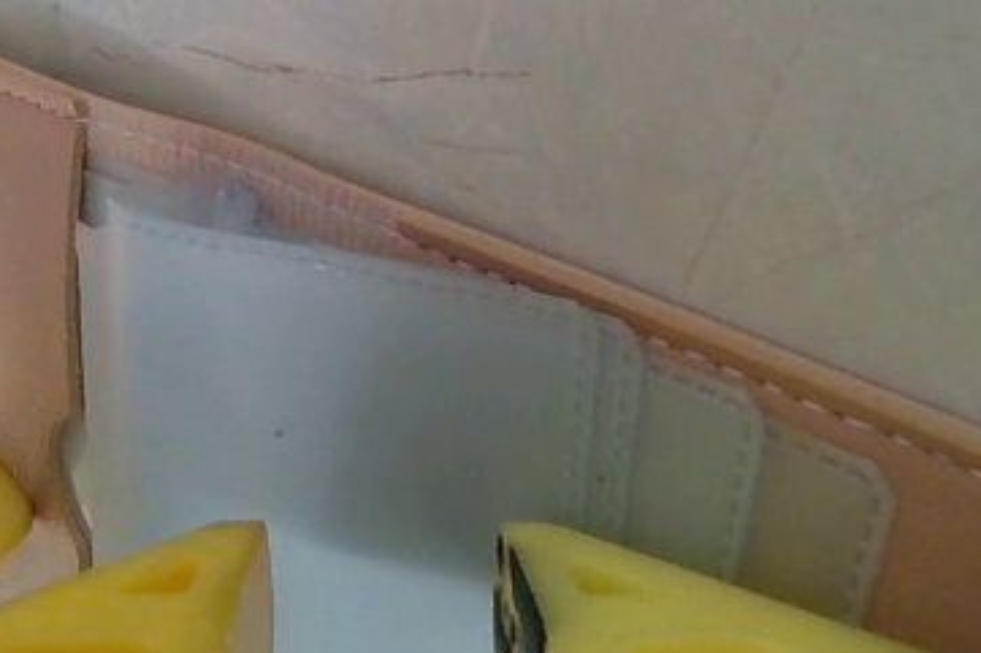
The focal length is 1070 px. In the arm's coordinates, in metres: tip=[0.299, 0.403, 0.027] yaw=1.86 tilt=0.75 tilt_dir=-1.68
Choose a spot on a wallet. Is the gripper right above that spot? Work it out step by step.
Wallet: at (733, 456)
Spot straight below the gripper: (460, 528)
Offset right in the image ≈ 0.026 m
Offset up in the image ≈ 0.015 m
Image right, in the arm's axes = (cos(yaw), sin(yaw)) = (cos(1.86), sin(1.86)) = (-0.285, 0.958)
Image up, in the arm's axes = (-sin(yaw), cos(yaw)) = (-0.958, -0.285)
Move = offset right × image right + offset up × image up = 0.026 × (-0.285, 0.958) + 0.015 × (-0.958, -0.285) = (-0.022, 0.021) m
New position = tip + move = (0.299, 0.403) + (-0.022, 0.021) = (0.277, 0.424) m
Length of the move = √((-0.022)² + 0.021²) = 0.030 m
Lined up (within 0.02 m)? 0.030 ≥ 0.02, so no
